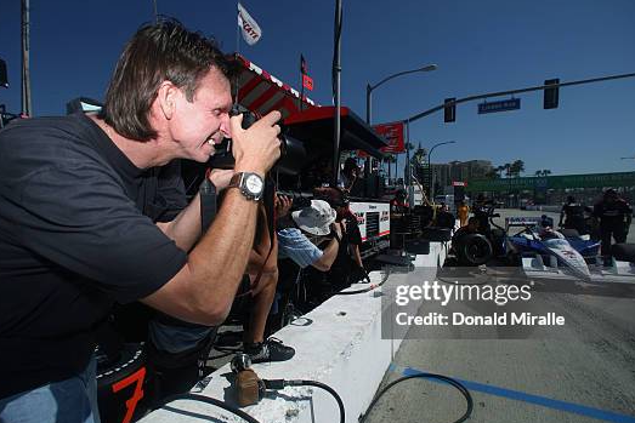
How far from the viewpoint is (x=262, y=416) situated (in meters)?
1.28

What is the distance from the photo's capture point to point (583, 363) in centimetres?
304

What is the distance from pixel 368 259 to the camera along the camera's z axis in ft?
19.9

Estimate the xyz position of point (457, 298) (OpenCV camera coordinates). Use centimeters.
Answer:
(213, 134, 532)

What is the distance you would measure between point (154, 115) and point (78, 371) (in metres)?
0.79

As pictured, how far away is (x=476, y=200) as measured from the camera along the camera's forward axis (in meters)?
7.84

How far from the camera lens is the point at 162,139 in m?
1.14

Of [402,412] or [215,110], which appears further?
[402,412]

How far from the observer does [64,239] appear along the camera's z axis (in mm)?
756

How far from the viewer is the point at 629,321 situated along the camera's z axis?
4.04 m

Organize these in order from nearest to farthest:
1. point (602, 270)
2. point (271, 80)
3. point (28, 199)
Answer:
point (28, 199) → point (602, 270) → point (271, 80)

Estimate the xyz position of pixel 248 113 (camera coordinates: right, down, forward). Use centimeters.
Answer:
(-28, -40, 143)

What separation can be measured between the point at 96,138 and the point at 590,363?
396 centimetres

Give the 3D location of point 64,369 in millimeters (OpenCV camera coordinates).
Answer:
(-691, 432, 934)

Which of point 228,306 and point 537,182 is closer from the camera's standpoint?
point 228,306

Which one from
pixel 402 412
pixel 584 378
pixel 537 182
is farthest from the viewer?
pixel 537 182

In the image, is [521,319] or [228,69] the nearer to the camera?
[228,69]

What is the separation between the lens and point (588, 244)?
5.69 metres

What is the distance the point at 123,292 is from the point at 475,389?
2.70 m

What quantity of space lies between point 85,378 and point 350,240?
331 centimetres

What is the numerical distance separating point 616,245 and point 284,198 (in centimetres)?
628

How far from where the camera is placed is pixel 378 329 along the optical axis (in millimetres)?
2566

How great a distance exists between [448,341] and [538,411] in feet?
4.24
